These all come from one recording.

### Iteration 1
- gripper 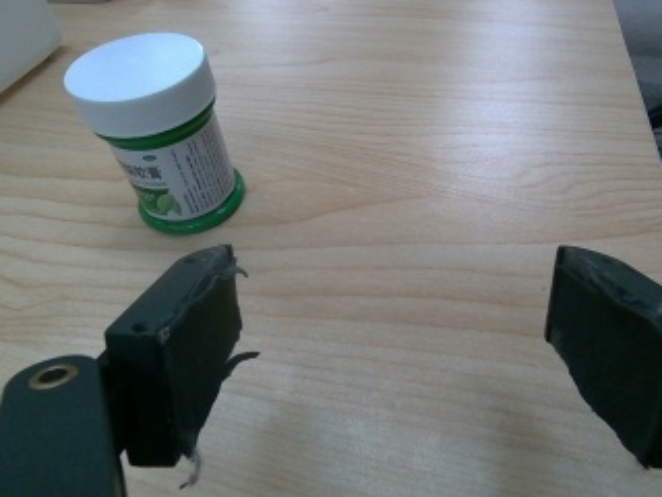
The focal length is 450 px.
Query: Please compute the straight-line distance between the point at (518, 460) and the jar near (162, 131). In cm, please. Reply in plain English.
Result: Best guess: 13 cm.
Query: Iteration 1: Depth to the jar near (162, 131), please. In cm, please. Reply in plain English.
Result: Estimated at 13 cm.
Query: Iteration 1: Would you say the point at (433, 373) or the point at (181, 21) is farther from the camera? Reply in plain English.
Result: That's the point at (181, 21).

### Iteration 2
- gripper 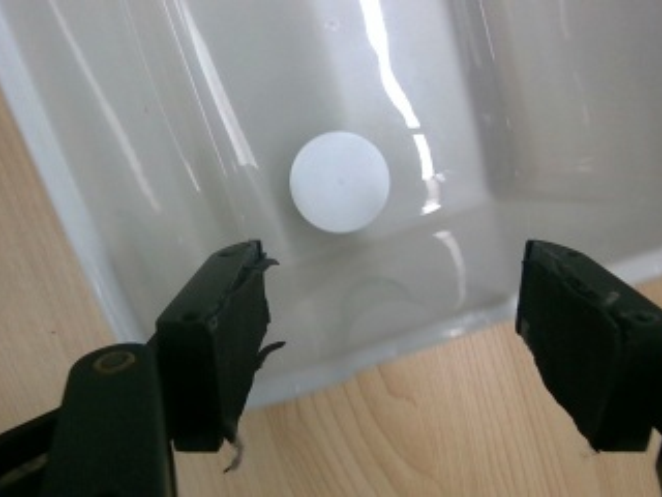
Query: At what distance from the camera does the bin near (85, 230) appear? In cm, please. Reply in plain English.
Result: 11 cm from the camera.
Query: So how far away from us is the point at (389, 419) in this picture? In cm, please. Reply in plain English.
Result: Around 26 cm.
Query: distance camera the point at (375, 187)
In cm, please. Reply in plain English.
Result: I'd say 21 cm.
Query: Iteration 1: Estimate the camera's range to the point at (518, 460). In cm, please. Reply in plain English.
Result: About 10 cm.
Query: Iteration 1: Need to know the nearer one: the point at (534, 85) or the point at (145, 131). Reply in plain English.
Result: The point at (145, 131) is closer.
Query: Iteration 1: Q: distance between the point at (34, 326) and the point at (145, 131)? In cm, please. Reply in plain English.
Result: Close to 7 cm.
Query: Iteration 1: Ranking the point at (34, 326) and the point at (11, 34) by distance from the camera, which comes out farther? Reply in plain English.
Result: Probably the point at (11, 34).
